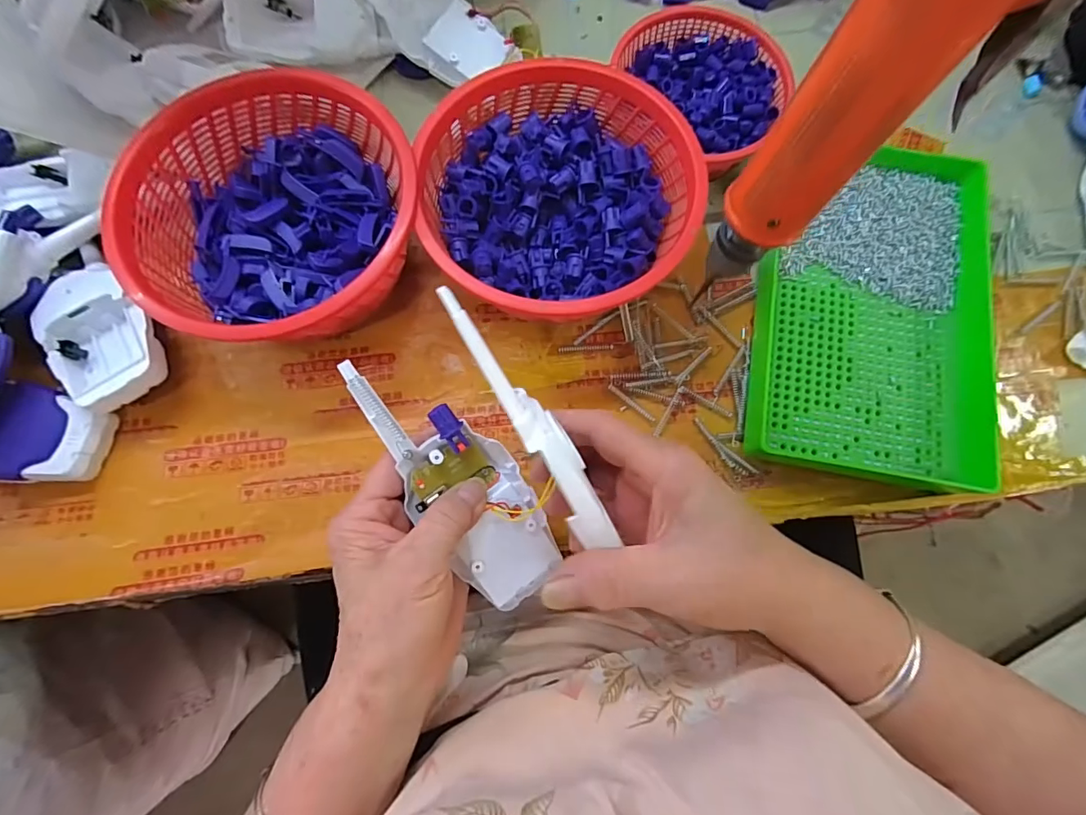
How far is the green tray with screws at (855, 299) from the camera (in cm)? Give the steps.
Opposite edges: (888, 146), (888, 483)
Physical size ≈ 23.8 cm
Size in pixels = 483 - 146 = 337 px
Focal length ≈ 480 px
Depth = focal length * physical size / size in pixels = 480 * 23.8 / 337 = 33.9 cm
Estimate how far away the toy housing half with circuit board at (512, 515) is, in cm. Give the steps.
Opposite edges: (345, 359), (541, 586)
Physical size ≈ 16.6 cm
Size in pixels = sqrt((541 - 345)^2 + (586 - 359)^2) = 300 px
Depth = focal length * physical size / size in pixels = 480 * 16.6 / 300 = 26.6 cm
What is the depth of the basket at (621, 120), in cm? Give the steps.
Opposite edges: (416, 188), (708, 188)
Physical size ≈ 20.2 cm
Size in pixels = 708 - 416 = 292 px
Depth = focal length * physical size / size in pixels = 480 * 20.2 / 292 = 33.2 cm
